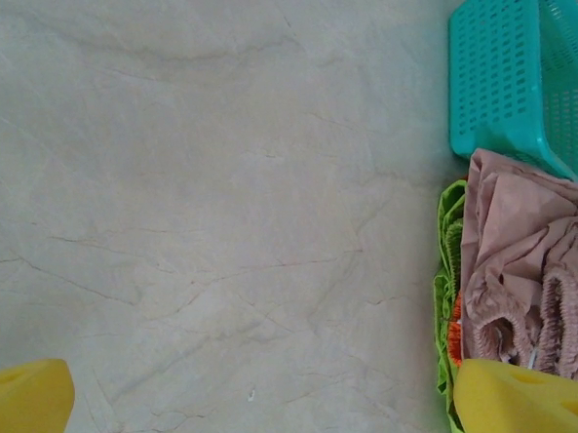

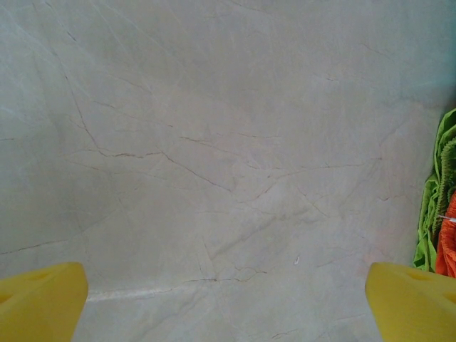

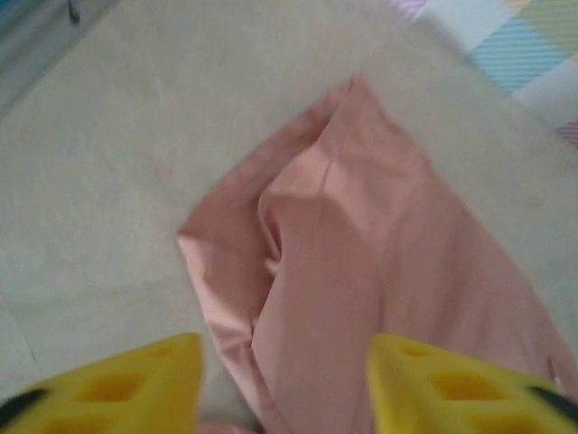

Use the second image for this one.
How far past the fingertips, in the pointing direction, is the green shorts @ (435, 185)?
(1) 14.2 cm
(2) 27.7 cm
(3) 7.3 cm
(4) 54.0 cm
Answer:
(2)
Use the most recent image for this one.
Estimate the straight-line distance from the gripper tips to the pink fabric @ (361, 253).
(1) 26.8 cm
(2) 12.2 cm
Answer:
(1)
